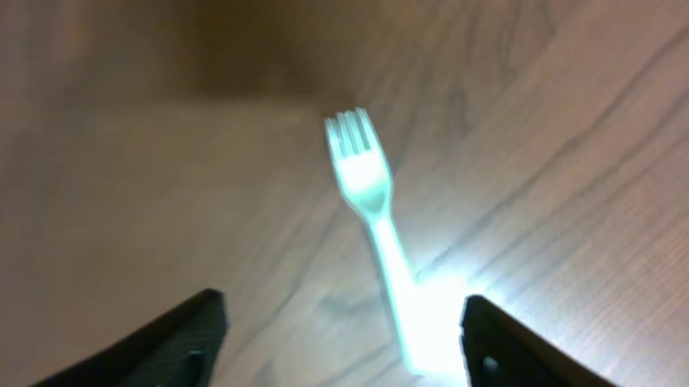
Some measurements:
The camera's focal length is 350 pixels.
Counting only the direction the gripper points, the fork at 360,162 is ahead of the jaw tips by 10 centimetres.
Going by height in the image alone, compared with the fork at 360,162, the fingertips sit lower.
